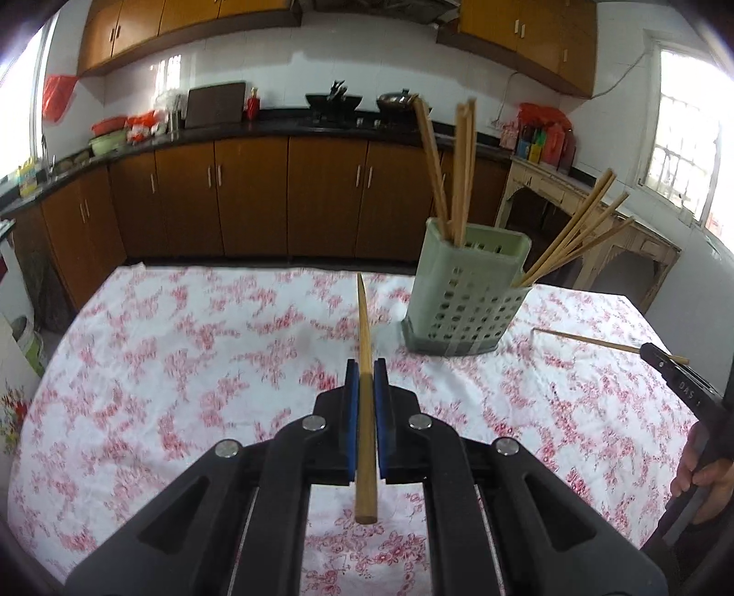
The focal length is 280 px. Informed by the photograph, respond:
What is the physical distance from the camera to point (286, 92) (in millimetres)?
1345

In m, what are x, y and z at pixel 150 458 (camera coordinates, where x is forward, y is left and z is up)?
(0.163, 0.190, -0.141)

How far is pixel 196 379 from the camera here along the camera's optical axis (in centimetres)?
24.2

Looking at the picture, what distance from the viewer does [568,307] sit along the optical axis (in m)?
0.441

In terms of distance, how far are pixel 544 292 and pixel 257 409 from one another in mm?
511

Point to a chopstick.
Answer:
(366, 349)

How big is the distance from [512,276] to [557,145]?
1.813m

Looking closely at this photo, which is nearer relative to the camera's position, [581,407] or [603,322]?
[581,407]

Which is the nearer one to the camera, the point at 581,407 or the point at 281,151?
the point at 581,407

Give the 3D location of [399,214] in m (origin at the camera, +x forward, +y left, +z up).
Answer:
(1.407, -0.174, 0.439)

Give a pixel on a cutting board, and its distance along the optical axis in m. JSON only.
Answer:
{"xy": [216, 104], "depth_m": 1.260}

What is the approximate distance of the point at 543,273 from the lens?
0.257 metres

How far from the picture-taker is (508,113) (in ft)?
4.938

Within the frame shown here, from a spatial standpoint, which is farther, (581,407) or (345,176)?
(345,176)

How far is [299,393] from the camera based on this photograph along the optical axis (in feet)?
0.835

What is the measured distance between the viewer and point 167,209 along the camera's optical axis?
1.189m

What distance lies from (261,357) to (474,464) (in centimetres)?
25.9

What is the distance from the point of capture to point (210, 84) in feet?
3.947

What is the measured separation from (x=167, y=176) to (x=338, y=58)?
120.5 centimetres
